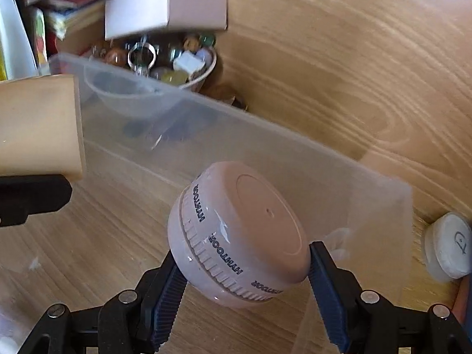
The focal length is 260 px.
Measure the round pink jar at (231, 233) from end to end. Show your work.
True size ≈ 5.4 cm
Edges: (195, 179), (274, 297)
Apparent size = √((274 - 195)² + (297 - 179)²) = 142 px
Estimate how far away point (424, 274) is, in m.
0.18
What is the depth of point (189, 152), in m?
0.17
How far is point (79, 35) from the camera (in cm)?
14.4
